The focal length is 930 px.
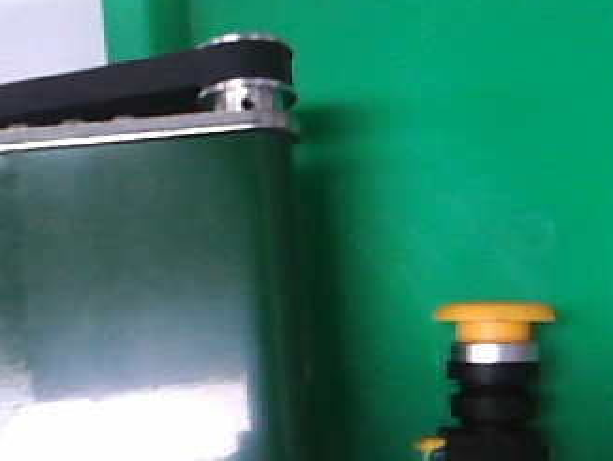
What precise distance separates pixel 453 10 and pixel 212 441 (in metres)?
0.179

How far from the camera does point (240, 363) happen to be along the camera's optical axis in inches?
9.49

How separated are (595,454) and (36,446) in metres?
0.176

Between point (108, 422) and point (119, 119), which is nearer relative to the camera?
point (108, 422)

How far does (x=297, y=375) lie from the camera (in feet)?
0.802

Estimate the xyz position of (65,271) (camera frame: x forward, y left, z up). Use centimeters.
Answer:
(24.6, 6.2, -1.1)

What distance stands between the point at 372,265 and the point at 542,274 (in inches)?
2.30

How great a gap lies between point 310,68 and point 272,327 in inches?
4.55

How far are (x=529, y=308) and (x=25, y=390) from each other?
144mm

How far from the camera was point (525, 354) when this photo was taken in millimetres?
277

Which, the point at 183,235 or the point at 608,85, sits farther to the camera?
the point at 608,85

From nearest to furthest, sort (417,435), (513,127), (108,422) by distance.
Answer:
(108,422) < (417,435) < (513,127)

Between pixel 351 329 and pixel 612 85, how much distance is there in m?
0.127

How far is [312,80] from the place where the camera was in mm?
325

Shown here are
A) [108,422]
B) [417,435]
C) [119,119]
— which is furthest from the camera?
[417,435]

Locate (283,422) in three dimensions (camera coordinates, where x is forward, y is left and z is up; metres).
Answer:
(0.239, 0.006, -0.049)

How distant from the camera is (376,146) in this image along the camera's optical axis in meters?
0.322

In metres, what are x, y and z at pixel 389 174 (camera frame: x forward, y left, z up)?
(0.320, -0.029, 0.019)

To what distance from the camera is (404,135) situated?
1.058 feet

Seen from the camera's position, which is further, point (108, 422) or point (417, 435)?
point (417, 435)

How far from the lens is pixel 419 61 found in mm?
328

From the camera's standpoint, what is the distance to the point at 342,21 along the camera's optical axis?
33.0cm

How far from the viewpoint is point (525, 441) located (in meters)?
0.273
